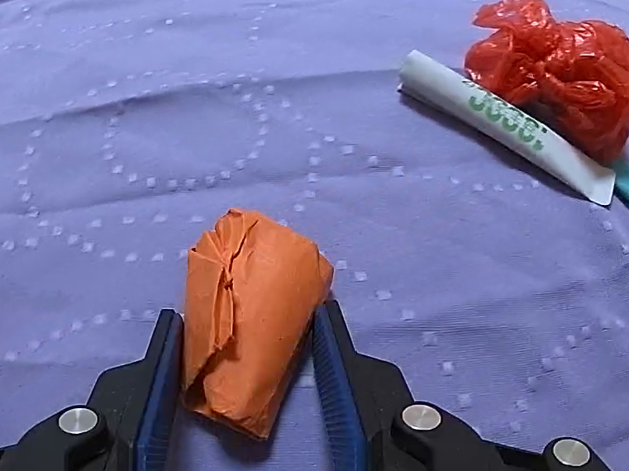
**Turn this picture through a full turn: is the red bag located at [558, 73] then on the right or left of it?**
right

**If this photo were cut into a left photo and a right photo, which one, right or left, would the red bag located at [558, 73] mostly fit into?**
right

